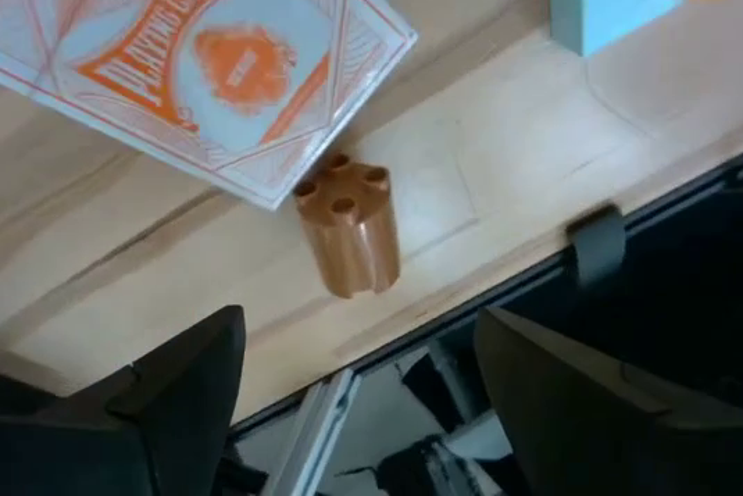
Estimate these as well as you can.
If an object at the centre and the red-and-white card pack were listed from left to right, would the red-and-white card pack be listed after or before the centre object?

before

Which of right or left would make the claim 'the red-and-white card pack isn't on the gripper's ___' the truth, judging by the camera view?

right

